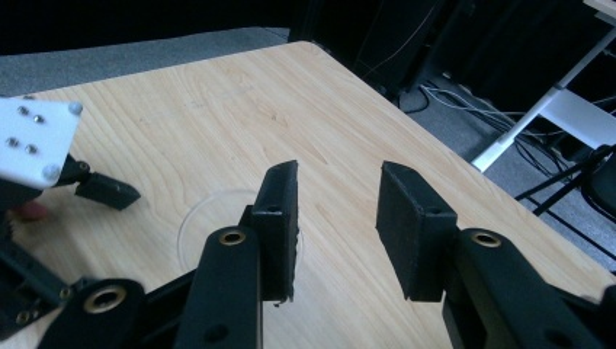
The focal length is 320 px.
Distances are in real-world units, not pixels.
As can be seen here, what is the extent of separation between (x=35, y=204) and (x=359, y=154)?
326 millimetres

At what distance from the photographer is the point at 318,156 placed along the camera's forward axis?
1.247 ft

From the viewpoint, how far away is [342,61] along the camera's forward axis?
166.9 centimetres

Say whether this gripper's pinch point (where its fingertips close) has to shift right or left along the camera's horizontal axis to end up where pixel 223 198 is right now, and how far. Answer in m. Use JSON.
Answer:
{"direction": "left", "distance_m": 0.061}

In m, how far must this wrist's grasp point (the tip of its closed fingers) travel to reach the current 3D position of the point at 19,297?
0.18

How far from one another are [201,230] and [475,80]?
220.0 centimetres

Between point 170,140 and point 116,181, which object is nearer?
point 116,181

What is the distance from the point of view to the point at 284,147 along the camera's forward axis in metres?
0.37

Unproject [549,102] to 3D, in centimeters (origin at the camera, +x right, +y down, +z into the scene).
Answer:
(113.8, -33.6, 147.1)

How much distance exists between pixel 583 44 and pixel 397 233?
6.857 feet

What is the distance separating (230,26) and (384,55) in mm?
756

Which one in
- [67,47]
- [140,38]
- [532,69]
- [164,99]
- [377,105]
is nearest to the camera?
[164,99]

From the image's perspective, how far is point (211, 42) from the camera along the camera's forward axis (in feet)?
4.87

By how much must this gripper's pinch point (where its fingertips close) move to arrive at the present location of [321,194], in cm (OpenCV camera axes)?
(0.7, 1.5, 23.0)

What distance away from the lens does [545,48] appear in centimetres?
165.7

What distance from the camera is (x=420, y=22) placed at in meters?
1.33

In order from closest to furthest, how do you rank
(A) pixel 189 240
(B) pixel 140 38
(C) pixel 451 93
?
(A) pixel 189 240, (B) pixel 140 38, (C) pixel 451 93

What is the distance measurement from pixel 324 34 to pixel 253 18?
375 mm

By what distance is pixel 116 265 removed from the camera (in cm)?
24.0

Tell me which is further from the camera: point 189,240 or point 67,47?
point 67,47

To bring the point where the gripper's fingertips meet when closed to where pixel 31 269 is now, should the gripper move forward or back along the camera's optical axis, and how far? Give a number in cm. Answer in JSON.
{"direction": "forward", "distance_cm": 5.9}

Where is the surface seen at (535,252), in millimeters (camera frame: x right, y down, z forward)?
(271, 93, 373)

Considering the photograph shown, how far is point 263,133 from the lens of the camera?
38.2 cm

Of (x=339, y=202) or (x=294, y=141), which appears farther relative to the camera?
(x=294, y=141)

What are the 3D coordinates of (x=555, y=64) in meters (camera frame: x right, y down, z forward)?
(1.314, -0.579, 1.659)

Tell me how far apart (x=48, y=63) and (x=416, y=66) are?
150.9 cm

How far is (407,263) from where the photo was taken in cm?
8.1
